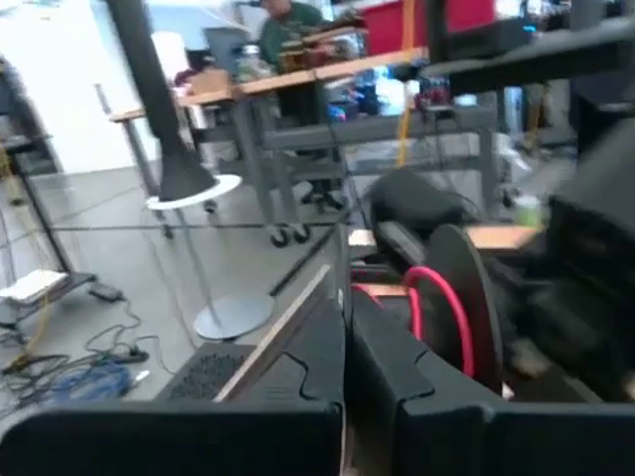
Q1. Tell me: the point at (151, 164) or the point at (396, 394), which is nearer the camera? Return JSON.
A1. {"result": "point at (396, 394)"}

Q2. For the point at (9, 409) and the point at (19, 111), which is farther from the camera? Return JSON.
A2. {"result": "point at (19, 111)"}

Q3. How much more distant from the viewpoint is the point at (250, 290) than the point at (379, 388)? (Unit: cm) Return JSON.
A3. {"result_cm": 218}

